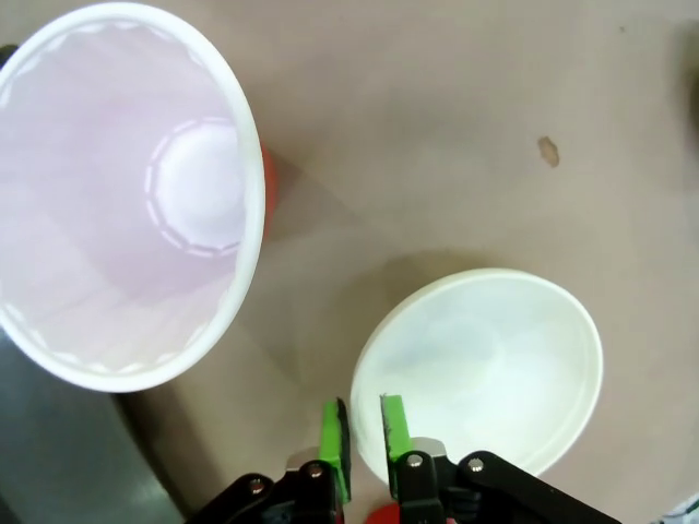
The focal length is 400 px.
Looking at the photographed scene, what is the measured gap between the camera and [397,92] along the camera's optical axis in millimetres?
160

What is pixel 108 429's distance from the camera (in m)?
0.19

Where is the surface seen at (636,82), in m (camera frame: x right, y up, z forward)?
(0.172, 0.110, 0.165)

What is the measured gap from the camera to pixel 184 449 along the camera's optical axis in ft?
0.65

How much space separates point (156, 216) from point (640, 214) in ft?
0.85

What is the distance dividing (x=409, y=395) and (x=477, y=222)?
8.6 cm

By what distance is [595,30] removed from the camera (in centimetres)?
15.6

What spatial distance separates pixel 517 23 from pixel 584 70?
1.81 inches

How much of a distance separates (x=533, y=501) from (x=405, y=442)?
4.0 centimetres

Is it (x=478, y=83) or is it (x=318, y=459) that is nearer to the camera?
(x=318, y=459)

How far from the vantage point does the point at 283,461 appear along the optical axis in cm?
20.6

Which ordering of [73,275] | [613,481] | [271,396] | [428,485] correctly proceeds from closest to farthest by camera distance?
[428,485] → [73,275] → [271,396] → [613,481]

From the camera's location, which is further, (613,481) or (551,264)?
(613,481)

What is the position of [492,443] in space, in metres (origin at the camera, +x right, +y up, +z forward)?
(0.068, -0.078, 0.158)

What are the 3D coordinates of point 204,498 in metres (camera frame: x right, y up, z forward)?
(-0.086, -0.143, 0.211)

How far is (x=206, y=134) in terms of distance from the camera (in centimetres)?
15.6

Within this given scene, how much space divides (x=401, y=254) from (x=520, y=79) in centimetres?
10.5

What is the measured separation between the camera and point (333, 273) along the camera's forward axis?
179 mm

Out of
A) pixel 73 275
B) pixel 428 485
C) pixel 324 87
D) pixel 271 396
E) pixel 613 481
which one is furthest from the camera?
pixel 613 481

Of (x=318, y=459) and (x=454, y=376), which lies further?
(x=454, y=376)

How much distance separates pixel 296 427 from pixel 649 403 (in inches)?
10.57

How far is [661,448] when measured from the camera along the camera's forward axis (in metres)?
0.25

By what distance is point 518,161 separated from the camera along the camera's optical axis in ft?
0.57
